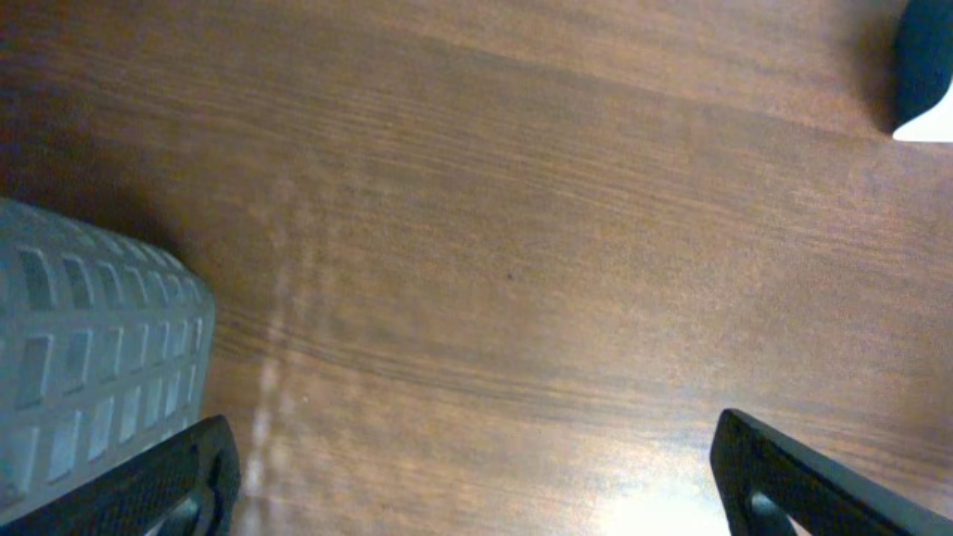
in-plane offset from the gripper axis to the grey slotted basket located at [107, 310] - Left by 17.4 centimetres / down by 4.4 centimetres.
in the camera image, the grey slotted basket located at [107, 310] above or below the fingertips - Above.
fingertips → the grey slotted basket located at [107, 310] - 21.7 centimetres.
